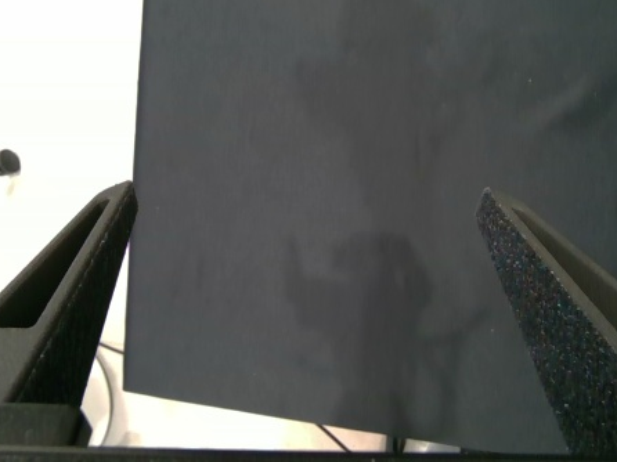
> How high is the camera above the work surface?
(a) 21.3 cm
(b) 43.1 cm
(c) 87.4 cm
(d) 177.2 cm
b
